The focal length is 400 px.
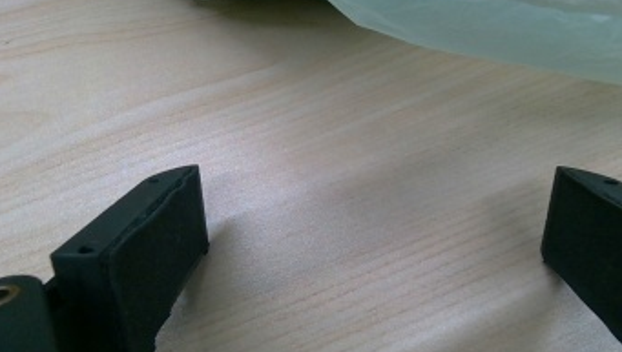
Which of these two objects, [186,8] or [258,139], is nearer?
[258,139]

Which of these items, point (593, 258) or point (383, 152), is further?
point (383, 152)

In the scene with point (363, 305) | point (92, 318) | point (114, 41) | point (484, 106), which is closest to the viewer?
point (92, 318)

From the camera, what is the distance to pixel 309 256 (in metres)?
0.104

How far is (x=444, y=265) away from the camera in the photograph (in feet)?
0.328

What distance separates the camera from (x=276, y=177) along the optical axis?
0.114 metres

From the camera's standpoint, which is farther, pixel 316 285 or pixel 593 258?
pixel 316 285

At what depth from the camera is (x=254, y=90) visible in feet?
0.419

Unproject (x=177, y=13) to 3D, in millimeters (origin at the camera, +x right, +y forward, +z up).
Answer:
(-48, 145, 59)

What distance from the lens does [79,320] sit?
6.5 cm

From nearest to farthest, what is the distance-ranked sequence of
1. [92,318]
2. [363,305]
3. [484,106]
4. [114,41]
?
[92,318] → [363,305] → [484,106] → [114,41]

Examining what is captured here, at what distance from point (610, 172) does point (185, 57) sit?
0.449ft

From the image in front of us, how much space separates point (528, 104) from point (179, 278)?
11.0 cm

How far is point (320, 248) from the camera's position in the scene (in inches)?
4.10

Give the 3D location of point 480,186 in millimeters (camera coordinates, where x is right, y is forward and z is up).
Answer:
(48, 108, -3)

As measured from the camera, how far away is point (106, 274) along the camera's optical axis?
62 mm

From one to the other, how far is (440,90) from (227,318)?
0.091 m

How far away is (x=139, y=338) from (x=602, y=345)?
0.101m

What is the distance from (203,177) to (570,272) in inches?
3.74

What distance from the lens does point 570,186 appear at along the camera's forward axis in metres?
0.078

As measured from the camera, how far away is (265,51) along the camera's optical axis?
0.134 meters

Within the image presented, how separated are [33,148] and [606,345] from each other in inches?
6.45

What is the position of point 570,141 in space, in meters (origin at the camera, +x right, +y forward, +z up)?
(0.077, 0.112, 0.010)
